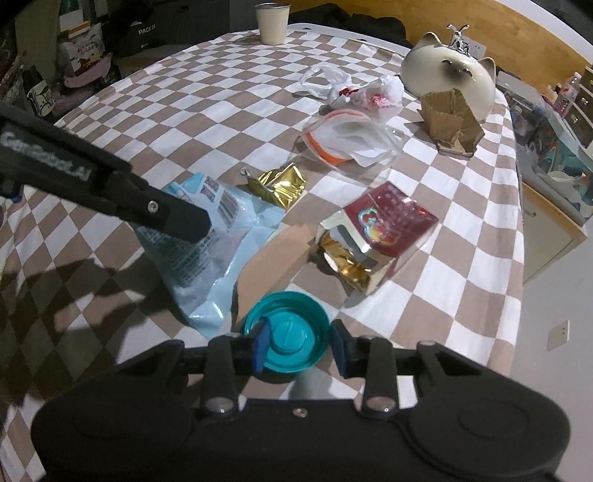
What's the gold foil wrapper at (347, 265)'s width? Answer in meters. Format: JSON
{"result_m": 0.016}

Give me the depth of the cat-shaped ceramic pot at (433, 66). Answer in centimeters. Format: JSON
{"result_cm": 32.4}

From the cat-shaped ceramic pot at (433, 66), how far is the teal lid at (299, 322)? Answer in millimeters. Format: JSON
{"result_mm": 434}

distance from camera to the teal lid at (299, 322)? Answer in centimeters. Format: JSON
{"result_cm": 14.8}

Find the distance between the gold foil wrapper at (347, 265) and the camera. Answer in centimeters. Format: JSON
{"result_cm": 18.3}

